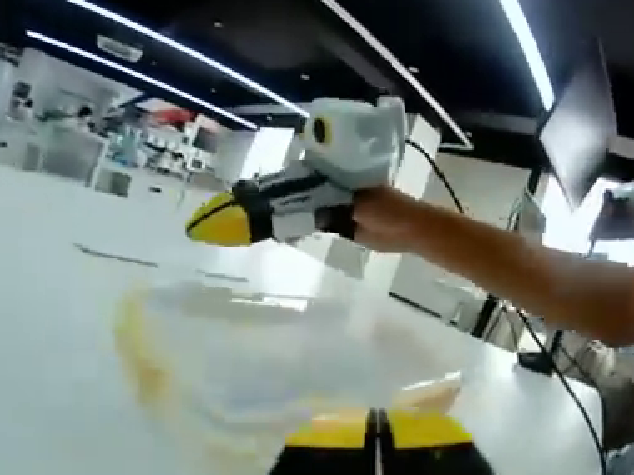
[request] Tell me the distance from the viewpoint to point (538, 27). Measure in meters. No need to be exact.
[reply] Looks like 2.0 m.
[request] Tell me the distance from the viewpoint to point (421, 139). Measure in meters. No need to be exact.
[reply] Looks like 4.7 m.
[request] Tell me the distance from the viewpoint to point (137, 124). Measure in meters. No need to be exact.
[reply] Looks like 5.1 m.
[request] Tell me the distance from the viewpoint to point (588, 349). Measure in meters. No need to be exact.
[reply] Looks like 1.4 m.
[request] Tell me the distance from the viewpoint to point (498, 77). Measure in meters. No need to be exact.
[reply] Looks like 3.1 m.
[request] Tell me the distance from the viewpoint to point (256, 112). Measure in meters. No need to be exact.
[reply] Looks like 5.7 m.
